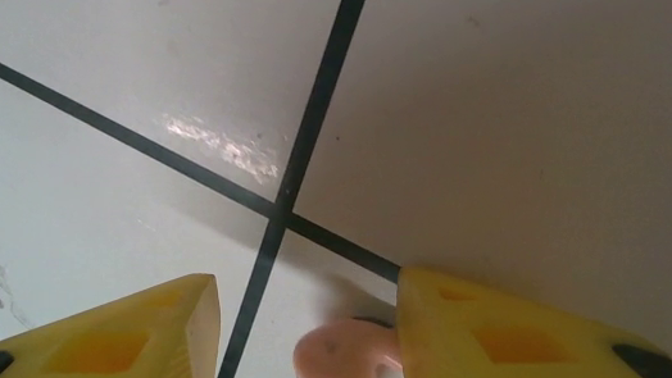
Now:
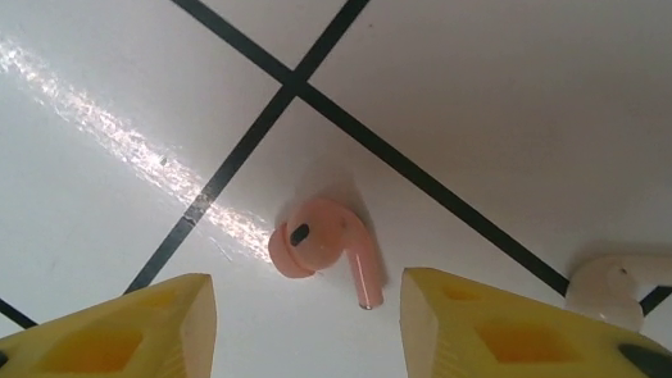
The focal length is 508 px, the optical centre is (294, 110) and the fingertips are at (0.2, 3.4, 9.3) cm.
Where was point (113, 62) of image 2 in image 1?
[125, 222]
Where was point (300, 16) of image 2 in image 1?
[263, 143]
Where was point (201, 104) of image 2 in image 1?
[205, 252]
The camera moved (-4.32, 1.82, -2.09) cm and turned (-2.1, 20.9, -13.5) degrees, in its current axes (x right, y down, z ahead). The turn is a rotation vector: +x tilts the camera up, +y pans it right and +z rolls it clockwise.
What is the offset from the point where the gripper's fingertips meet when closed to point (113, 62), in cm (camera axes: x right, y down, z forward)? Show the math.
Same point in image 1: (125, 222)
Lens distortion: small
Corrected for the turn = (125, 222) rotated by (2.1, -20.9, 13.5) degrees = (-145, 149)
Shift in x = -145 − 113 = -258 px
Pixels from centre = -145 − 294 = -439 px
Depth = (focal length × move right − pixels from centre × move ahead) ÷ shift = (508 × (-4.32) − (-439) × (-2.09)) ÷ (-258) = (-2194.56 − 917.51) ÷ (-258) = -3112.07 ÷ (-258) = 12.1 cm
Right of the camera = (x − centre x) × depth ÷ focal length = (113 − 294) × 12.1 ÷ 508 = -4.3 cm
Down from the camera = (y − centre y) × depth ÷ focal length = (62 − 110) × 12.1 ÷ 508 = -1.1 cm
From the fingertips = (right, down, depth) − fingertips = (-4.3, -1.1, 12.1) − (0.2, 3.4, 9.3) = (-4.5, -4.5, 2.8) cm
If I closed now, would that point be between the fingertips? no
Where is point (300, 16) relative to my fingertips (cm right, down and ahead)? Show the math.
Same point in image 1: (263, 143)
Lens distortion: small
Corrected for the turn = (263, 143) rotated by (2.1, -20.9, 13.5) degrees = (60, 94)
Shift in x = 60 − 300 = -240 px
Pixels from centre = 60 − 294 = -234 px
Depth = (focal length × move right − pixels from centre × move ahead) ÷ shift = (508 × (-4.32) − (-234) × (-2.09)) ÷ (-240) = (-2194.56 − 489.06) ÷ (-240) = -2683.62 ÷ (-240) = 11.2 cm
Right of the camera = (x − centre x) × depth ÷ focal length = (300 − 294) × 11.2 ÷ 508 = 0.1 cm
Down from the camera = (y − centre y) × depth ÷ focal length = (16 − 110) × 11.2 ÷ 508 = -2.1 cm
From the fingertips = (right, down, depth) − fingertips = (0.1, -2.1, 11.2) − (0.2, 3.4, 9.3) = (-0.1, -5.5, 1.9) cm
If I closed now, would that point be between the fingertips? no
